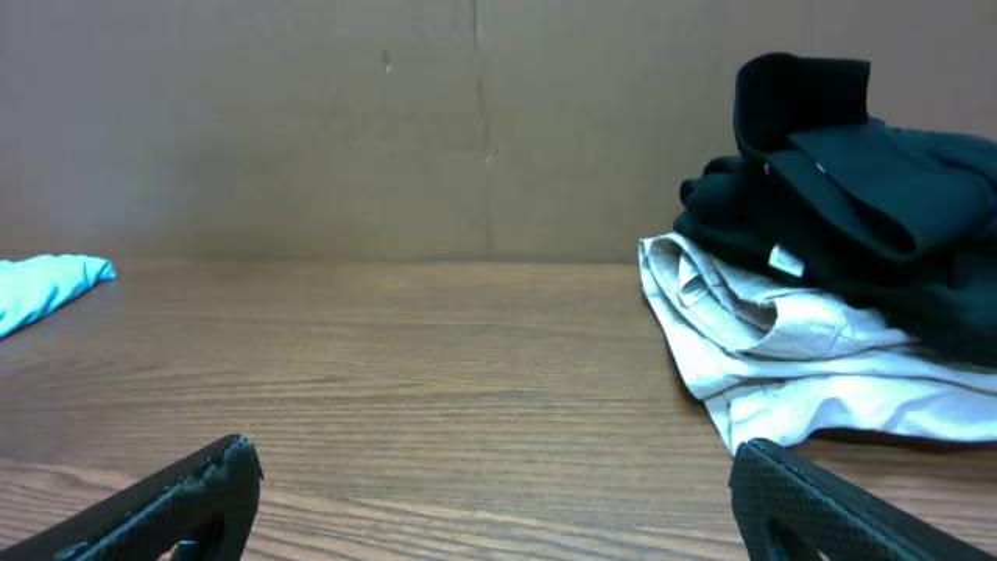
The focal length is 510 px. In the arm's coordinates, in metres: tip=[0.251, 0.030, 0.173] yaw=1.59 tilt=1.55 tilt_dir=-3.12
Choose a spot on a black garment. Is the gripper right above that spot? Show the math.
Black garment: at (866, 194)
Spot straight below the gripper: below the image
Offset right in the image ≈ 0.223 m
Offset up in the image ≈ 0.229 m
Image right, in the arm's axes = (cos(yaw), sin(yaw)) = (cos(1.59), sin(1.59)) = (-0.019, 1.000)
Image up, in the arm's axes = (-sin(yaw), cos(yaw)) = (-1.000, -0.019)
Move = offset right × image right + offset up × image up = 0.223 × (-0.019, 1.000) + 0.229 × (-1.000, -0.019) = (-0.233, 0.219) m
Goal = tip + move = (0.251, 0.030) + (-0.233, 0.219) = (0.018, 0.249) m
Distance to move = √((-0.233)² + 0.219²) = 0.320 m
Lined up (within 0.02 m)? 0.320 ≥ 0.02, so no
